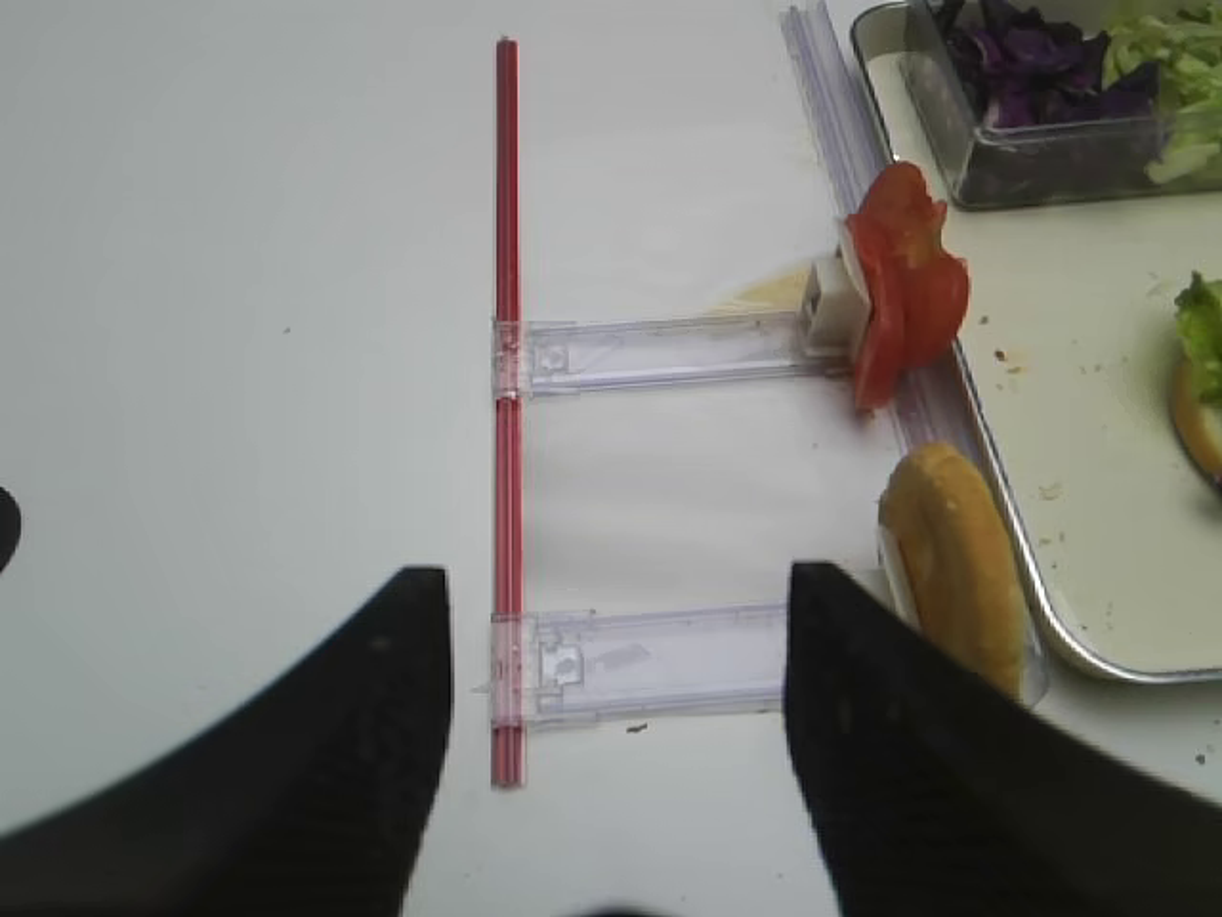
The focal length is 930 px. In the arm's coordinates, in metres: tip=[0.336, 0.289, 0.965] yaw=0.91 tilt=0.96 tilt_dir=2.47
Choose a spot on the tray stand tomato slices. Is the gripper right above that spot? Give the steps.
Tray stand tomato slices: pixel (902, 285)
Going straight down, the gripper lands at: (606, 873)
Error right in the picture ≈ 0.117 m
Error up in the picture ≈ 0.197 m
Picture right, in the arm's axes = (cos(yaw), sin(yaw)) = (cos(0.91), sin(0.91)) = (0.614, 0.790)
Picture up, in the arm's axes = (-sin(yaw), cos(yaw)) = (-0.790, 0.614)
Move = error right × picture right + error up × picture up = 0.117 × (0.614, 0.790) + 0.197 × (-0.790, 0.614) = (-0.084, 0.213) m
New position = tip + move = (0.336, 0.289) + (-0.084, 0.213) = (0.252, 0.502) m
Distance to move = √((-0.084)² + 0.213²) = 0.229 m
Lined up (within 0.02 m)? 0.229 ≥ 0.02, so no
